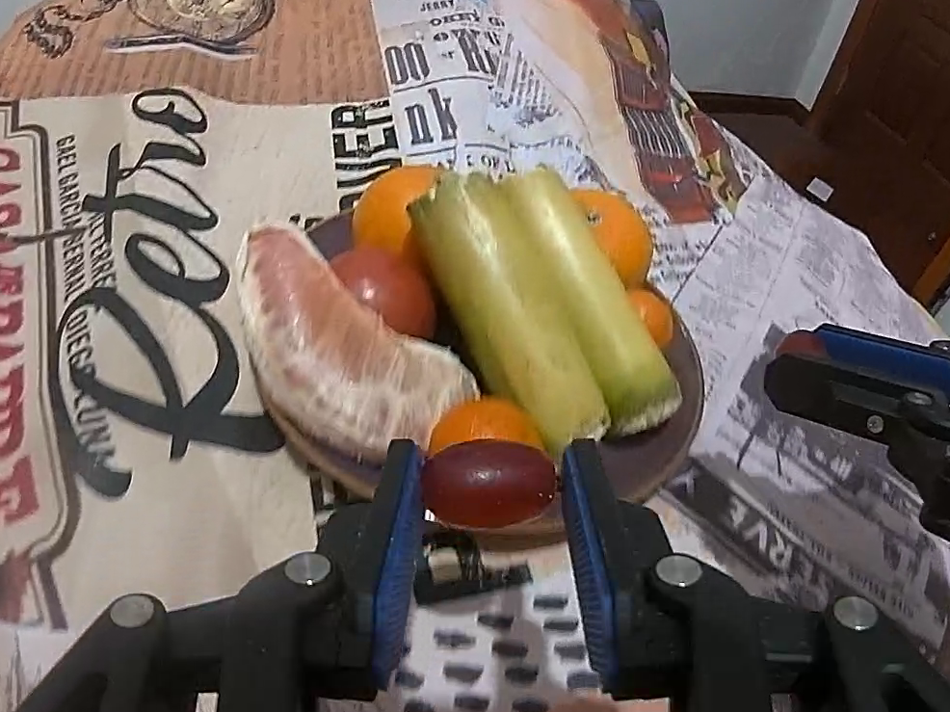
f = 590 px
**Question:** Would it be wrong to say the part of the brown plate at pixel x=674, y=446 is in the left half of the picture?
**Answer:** Yes

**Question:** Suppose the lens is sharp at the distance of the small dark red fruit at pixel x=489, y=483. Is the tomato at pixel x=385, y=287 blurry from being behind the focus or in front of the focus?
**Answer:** Behind the focus

